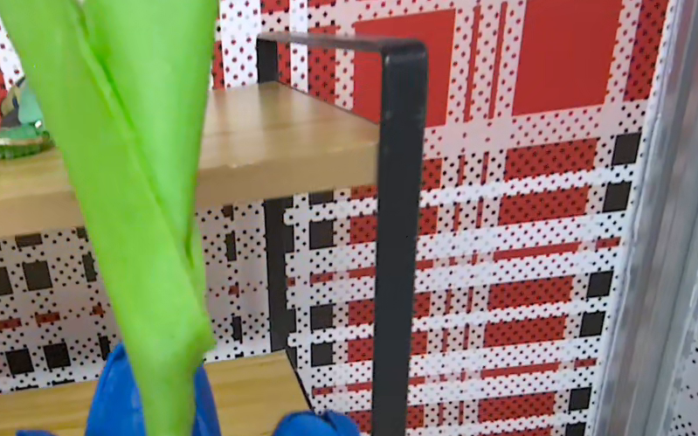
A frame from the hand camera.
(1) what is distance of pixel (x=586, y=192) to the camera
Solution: 524 mm
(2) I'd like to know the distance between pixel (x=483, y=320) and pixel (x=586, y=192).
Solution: 116 mm
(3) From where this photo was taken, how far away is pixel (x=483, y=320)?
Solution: 535 mm
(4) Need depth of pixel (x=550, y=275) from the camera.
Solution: 539 mm
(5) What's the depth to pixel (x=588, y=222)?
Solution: 533 mm
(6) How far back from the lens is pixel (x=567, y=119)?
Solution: 500 mm
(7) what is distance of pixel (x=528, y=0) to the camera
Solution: 464 mm
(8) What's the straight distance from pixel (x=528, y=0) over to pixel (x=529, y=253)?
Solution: 175 mm
